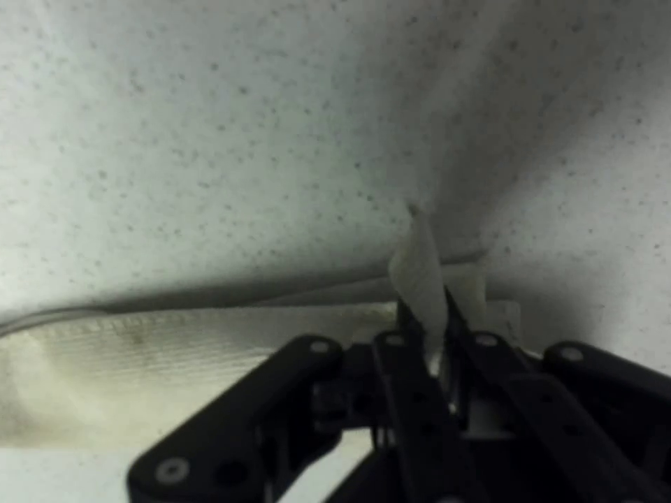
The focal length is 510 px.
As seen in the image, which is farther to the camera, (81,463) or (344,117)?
(81,463)

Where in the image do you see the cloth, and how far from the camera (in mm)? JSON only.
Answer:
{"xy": [116, 376], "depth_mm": 201}

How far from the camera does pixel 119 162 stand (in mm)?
150

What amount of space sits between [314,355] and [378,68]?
82 millimetres

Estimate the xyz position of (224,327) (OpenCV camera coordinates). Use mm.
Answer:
(-43, 29, 195)

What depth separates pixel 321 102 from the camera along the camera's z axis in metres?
0.149

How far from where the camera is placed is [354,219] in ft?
0.587

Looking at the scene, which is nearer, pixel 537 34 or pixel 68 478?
pixel 537 34

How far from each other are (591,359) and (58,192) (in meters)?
0.152

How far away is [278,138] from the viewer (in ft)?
0.505

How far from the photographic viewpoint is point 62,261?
17.0 centimetres

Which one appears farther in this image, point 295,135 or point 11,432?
point 11,432

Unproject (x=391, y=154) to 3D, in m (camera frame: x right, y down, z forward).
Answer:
(0.018, -0.031, 0.164)

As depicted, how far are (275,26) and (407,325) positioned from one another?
0.087 meters

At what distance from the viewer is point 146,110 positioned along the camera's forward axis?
0.141 meters

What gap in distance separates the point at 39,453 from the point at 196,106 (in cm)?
19.4

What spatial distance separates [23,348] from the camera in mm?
187

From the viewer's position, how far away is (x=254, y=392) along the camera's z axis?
106 mm
